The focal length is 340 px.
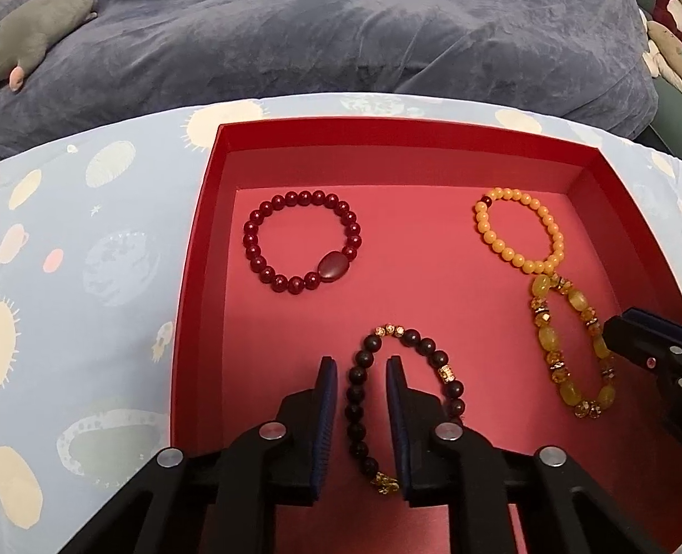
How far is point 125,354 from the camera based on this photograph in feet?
0.456

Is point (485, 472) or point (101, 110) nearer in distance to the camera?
point (485, 472)

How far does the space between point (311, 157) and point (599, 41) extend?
3.552ft

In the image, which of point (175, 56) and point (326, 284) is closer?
point (326, 284)

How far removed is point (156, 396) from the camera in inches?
5.15

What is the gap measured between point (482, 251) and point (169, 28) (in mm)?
711

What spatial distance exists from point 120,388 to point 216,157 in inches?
4.61

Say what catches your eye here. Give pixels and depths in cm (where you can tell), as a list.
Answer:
- red tray (196, 272): 11.8 cm
- dark bead bracelet (355, 412)

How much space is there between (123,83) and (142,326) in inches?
24.48

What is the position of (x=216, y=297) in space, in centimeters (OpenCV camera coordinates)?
(-5.5, 0.9, 14.3)

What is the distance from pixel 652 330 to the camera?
0.345 ft

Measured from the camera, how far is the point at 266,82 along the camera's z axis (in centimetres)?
56.3

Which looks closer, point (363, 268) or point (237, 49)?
point (363, 268)

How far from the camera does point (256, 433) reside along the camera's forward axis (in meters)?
0.075

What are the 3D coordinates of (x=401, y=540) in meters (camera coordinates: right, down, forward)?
(0.023, 0.106, 0.105)

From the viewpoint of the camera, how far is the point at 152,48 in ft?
1.552

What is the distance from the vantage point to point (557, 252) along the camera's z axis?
0.177 meters

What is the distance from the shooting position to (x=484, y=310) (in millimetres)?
161
